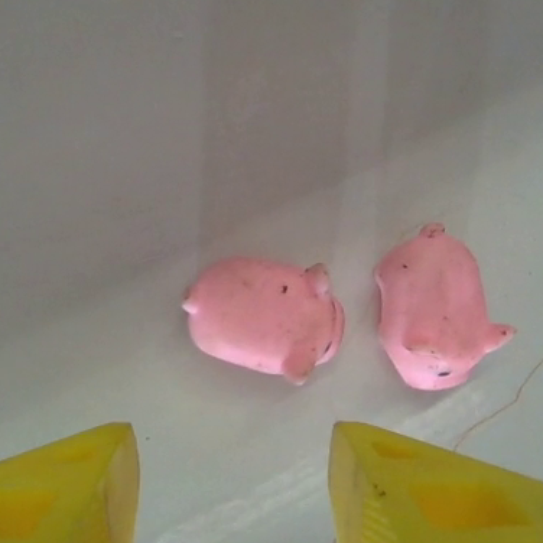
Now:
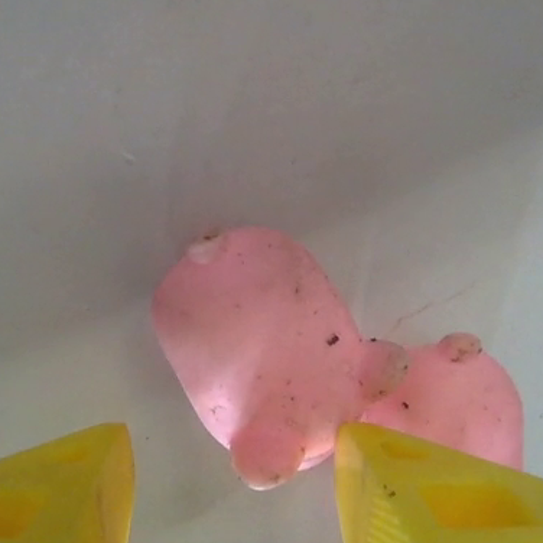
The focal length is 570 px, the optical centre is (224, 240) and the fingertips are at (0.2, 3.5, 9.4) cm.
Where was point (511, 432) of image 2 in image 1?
[472, 275]
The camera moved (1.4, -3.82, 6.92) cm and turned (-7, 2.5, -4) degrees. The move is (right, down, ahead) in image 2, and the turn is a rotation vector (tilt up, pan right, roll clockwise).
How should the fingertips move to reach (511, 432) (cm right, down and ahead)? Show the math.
In image 1: (472, 275)
Lens distortion: small
With the camera's turn undone = (472, 275) rotated by (7, -2.5, 4) degrees = (442, 221)
Disparity in y = 221 - 432 = -211 px
Pixels from centre = 221 - 240 = -19 px
Depth = (focal length * move down - pixels from centre * move ahead) / disparity = (570 * (-3.82) - (-19) * 6.92) / (-211) = (-2177.4 - (-131.48)) / (-211) = -2045.92 / (-211) = 9.7 cm
Right of the camera = (x - centre x) * depth / focal length = (511 - 224) * 9.7 / 570 = 4.9 cm
Down from the camera = (y - centre y) * depth / focal length = (432 - 240) * 9.7 / 570 = 3.3 cm
Offset = (right, down, depth) - fingertips = (4.9, 3.3, 9.7) - (0.2, 3.5, 9.4) = (4.7, -0.2, 0.3) cm
Between the fingers? maybe
